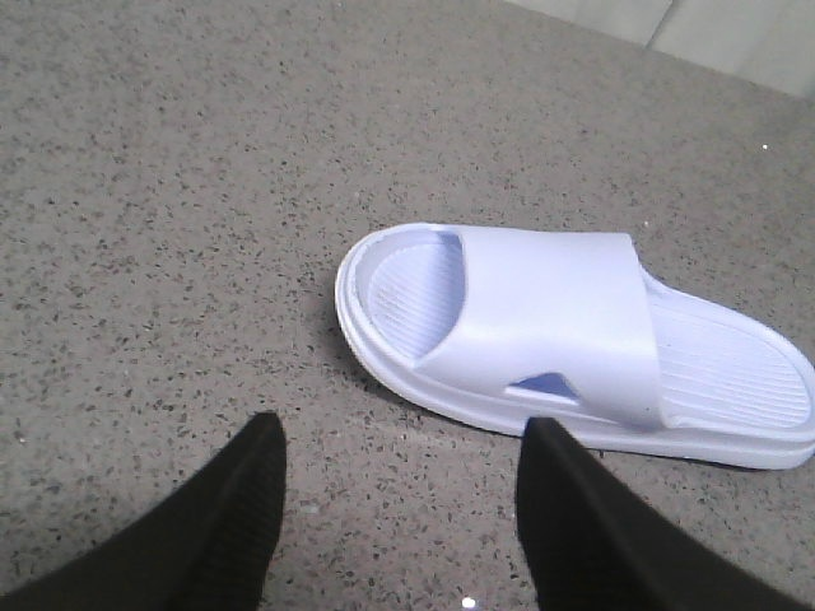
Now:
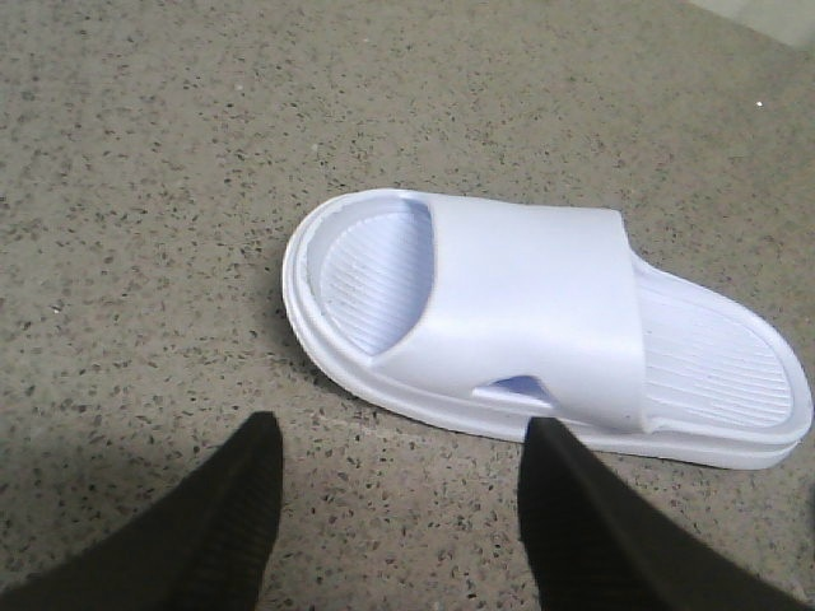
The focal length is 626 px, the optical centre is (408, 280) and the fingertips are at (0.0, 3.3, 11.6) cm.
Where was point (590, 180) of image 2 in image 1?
[605, 216]
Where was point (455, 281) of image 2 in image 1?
[483, 296]
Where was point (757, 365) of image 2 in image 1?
[775, 375]
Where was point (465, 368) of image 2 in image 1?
[496, 367]
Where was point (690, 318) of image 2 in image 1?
[706, 332]
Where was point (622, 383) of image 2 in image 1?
[640, 384]
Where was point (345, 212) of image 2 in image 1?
[386, 241]
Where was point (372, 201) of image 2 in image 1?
[409, 233]
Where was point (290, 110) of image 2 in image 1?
[335, 165]
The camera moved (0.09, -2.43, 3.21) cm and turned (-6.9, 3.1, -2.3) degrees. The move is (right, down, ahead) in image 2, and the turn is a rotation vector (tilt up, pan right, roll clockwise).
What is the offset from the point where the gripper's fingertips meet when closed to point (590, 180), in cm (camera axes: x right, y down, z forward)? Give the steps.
In image 1: (605, 216)
Lens distortion: small
Without the rotation = (605, 216) rotated by (6.9, -3.1, 2.3) degrees = (576, 148)
Disparity in y = 148 - 180 = -32 px
Pixels from centre = 148 - 280 = -132 px
Depth = (focal length * move down - pixels from centre * move ahead) / disparity = (626 * (-2.43) - (-132) * 3.21) / (-32) = (-1521.18 - (-423.72)) / (-32) = -1097.46 / (-32) = 34.3 cm
Right of the camera = (x - centre x) * depth / focal length = (590 - 408) * 34.3 / 626 = 10.0 cm
Down from the camera = (y - centre y) * depth / focal length = (180 - 280) * 34.3 / 626 = -5.5 cm
Offset = (right, down, depth) - fingertips = (10.0, -5.5, 34.3) - (0.0, 3.3, 11.6) = (10.0, -8.8, 22.7) cm
Would the fingertips close on that exact spot? no
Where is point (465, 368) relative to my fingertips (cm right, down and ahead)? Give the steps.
In image 1: (496, 367)
Lens distortion: small
Without the rotation = (496, 367) rotated by (6.9, -3.1, 2.3) degrees = (459, 293)
Disparity in y = 293 - 368 = -75 px
Pixels from centre = 293 - 280 = 13 px
Depth = (focal length * move down - pixels from centre * move ahead) / disparity = (626 * (-2.43) - 13 * 3.21) / (-75) = (-1521.18 - 41.73) / (-75) = -1562.91 / (-75) = 20.8 cm
Right of the camera = (x - centre x) * depth / focal length = (465 - 408) * 20.8 / 626 = 1.9 cm
Down from the camera = (y - centre y) * depth / focal length = (368 - 280) * 20.8 / 626 = 2.9 cm
Offset = (right, down, depth) - fingertips = (1.9, 2.9, 20.8) - (0.0, 3.3, 11.6) = (1.9, -0.4, 9.2) cm
Would the fingertips close on that exact spot? no
